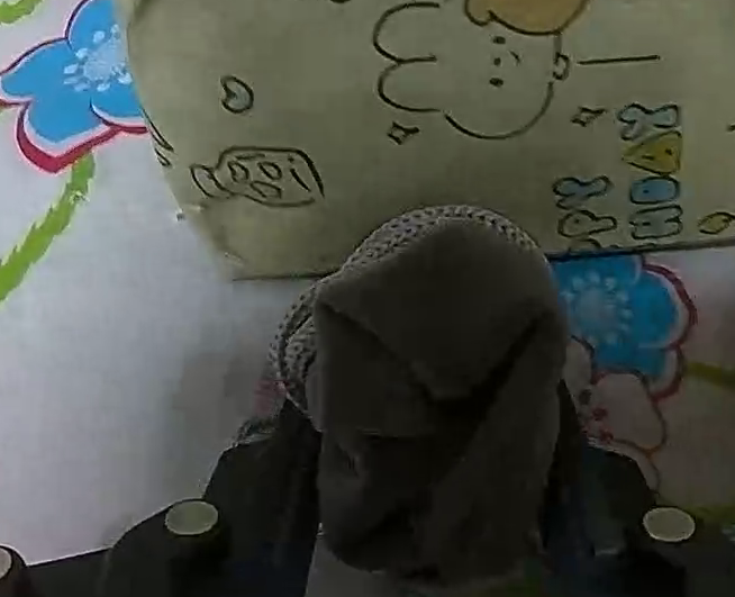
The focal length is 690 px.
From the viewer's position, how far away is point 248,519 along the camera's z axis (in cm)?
8.3

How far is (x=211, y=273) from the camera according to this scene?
15.4 cm

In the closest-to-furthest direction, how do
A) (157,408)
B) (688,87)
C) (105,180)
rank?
(688,87)
(157,408)
(105,180)

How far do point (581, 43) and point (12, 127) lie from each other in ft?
0.55

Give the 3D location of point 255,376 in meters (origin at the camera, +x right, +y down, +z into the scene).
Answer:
(-0.023, 0.016, 0.138)

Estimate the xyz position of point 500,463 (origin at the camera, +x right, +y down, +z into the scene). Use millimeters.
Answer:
(16, 20, 82)

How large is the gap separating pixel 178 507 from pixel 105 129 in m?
0.13

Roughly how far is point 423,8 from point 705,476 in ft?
0.32

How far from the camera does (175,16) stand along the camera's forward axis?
0.280 ft

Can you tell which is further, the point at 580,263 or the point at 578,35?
the point at 580,263

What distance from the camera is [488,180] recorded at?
118 millimetres

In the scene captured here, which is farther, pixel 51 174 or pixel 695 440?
pixel 51 174

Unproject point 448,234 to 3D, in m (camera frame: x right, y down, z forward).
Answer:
(0.010, -0.007, 0.081)

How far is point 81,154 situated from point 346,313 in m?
0.13

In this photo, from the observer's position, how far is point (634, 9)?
90 millimetres

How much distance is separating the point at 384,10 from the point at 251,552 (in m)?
0.07

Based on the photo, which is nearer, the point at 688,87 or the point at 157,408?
the point at 688,87

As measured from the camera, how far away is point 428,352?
0.08m

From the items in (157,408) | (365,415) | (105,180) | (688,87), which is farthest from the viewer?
(105,180)

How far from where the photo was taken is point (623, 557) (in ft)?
0.24

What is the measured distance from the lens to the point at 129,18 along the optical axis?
0.09 meters

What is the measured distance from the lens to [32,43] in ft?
0.70

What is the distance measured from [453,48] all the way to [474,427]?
53mm
